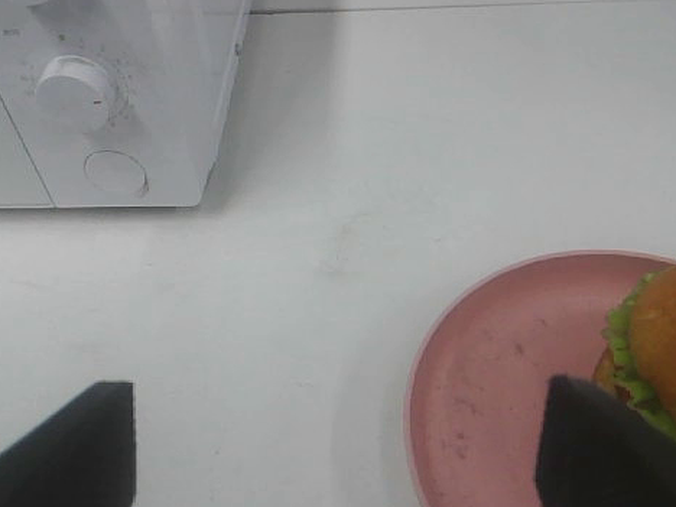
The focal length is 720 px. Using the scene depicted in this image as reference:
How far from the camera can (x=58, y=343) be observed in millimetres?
404

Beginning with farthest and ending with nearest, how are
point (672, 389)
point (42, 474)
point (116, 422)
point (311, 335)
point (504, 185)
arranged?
point (504, 185), point (311, 335), point (672, 389), point (116, 422), point (42, 474)

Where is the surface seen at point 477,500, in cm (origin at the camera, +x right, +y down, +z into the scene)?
(6.2, 11.1, 32.7)

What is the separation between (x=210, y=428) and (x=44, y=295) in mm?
142

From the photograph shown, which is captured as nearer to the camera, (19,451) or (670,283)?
(19,451)

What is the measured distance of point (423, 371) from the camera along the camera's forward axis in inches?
14.03

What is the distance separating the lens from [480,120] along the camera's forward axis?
51.1cm

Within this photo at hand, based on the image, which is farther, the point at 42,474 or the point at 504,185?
the point at 504,185

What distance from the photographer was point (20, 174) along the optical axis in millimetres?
431

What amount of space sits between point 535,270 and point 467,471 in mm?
113

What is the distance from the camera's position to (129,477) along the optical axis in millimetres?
117

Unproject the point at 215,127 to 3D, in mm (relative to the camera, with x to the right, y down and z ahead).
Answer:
(-80, -83, 474)

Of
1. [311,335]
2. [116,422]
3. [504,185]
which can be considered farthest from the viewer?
[504,185]

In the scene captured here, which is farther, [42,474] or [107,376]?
[107,376]

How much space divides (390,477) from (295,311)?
0.111 m

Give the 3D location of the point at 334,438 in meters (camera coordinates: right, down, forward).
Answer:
(-0.002, 0.091, 0.356)

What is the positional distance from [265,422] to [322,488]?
4.6 centimetres

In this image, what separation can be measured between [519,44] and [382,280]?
26.2 centimetres

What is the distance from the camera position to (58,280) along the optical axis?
43.5 cm

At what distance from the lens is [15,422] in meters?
0.373

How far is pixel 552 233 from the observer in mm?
437

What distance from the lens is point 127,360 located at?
394 mm

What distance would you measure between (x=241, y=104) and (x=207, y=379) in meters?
0.237
